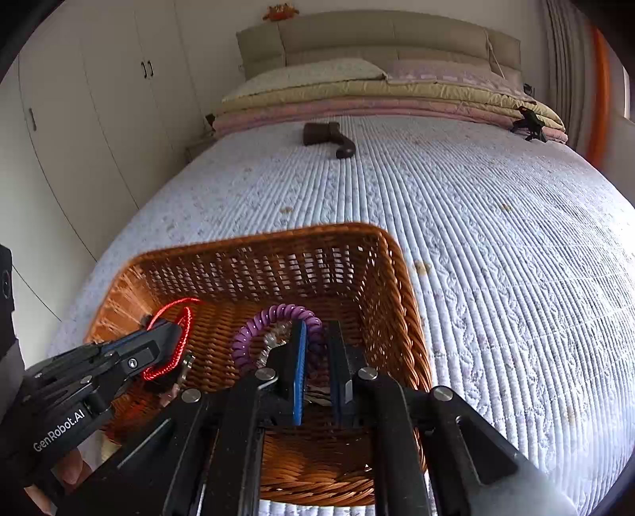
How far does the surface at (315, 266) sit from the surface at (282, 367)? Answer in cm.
13.2 cm
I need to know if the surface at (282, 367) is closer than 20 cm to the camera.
yes
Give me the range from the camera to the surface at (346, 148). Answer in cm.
48.1 cm
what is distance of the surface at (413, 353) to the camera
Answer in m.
0.117 m
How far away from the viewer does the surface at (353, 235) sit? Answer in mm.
193 mm
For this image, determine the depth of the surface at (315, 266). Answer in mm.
210 mm
